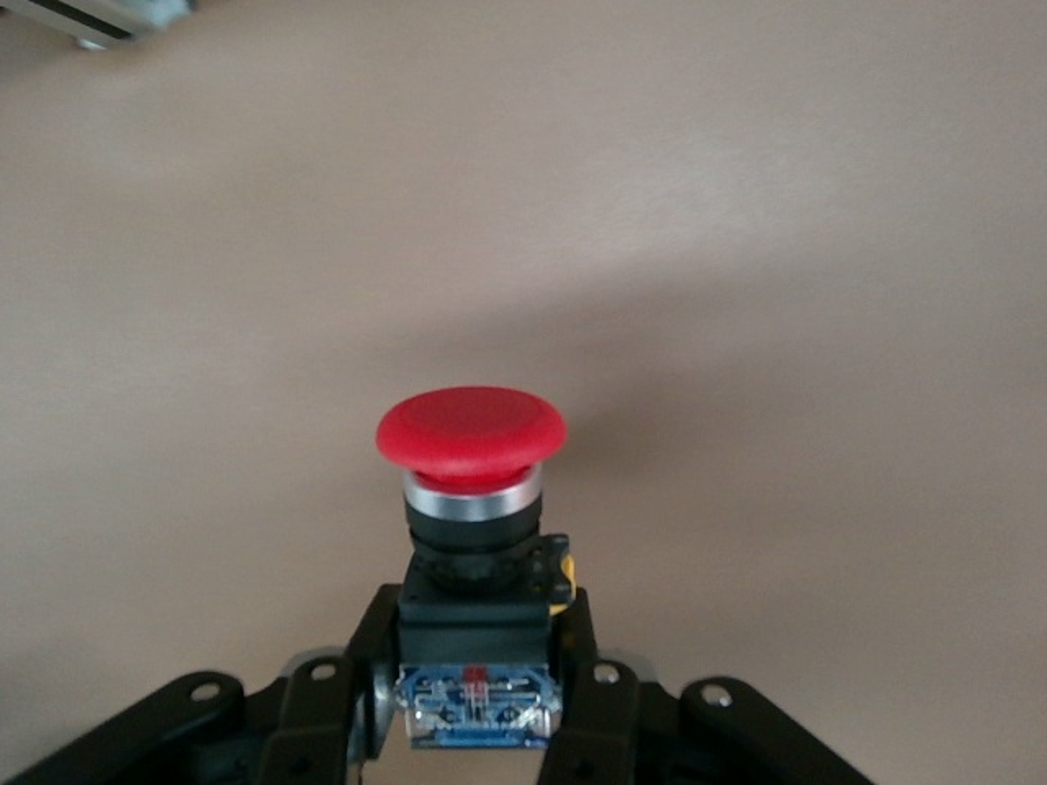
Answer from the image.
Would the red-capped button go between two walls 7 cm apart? yep
